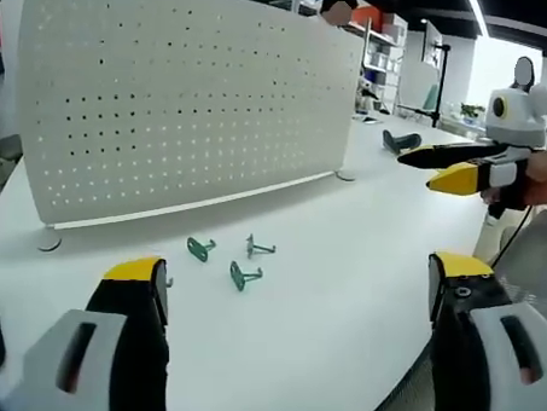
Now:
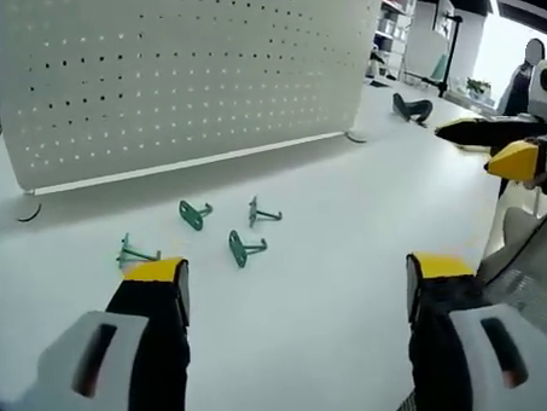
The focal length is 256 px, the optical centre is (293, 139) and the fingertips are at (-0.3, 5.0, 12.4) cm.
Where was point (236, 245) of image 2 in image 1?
[236, 274]
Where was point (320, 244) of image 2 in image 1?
[310, 273]
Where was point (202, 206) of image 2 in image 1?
[207, 241]
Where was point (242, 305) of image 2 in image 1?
[241, 323]
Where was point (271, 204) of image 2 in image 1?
[266, 240]
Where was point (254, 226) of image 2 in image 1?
[251, 258]
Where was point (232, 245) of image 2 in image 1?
[233, 274]
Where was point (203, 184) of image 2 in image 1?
[207, 223]
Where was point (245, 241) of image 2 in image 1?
[243, 270]
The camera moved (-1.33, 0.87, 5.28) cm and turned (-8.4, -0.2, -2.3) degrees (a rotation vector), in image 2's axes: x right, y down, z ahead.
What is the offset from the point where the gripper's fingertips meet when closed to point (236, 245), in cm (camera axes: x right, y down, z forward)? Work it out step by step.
Match in image 1: (236, 274)
Lens distortion: too large to triangulate
Estimated depth ≈ 25.0 cm
Right of the camera ≈ -6.1 cm
Down from the camera ≈ 11.2 cm
Offset = (right, down, depth) - fingertips = (-6.1, 11.2, 25.0) - (-0.3, 5.0, 12.4) = (-5.8, 6.2, 12.6) cm
Between the fingers? no
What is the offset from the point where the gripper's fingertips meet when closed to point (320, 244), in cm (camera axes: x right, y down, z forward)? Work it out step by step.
Match in image 1: (310, 273)
Lens distortion: too large to triangulate
Estimated depth ≈ 29.3 cm
Right of the camera ≈ 3.3 cm
Down from the camera ≈ 12.8 cm
Offset = (right, down, depth) - fingertips = (3.3, 12.8, 29.3) - (-0.3, 5.0, 12.4) = (3.6, 7.8, 16.9) cm
Between the fingers? no
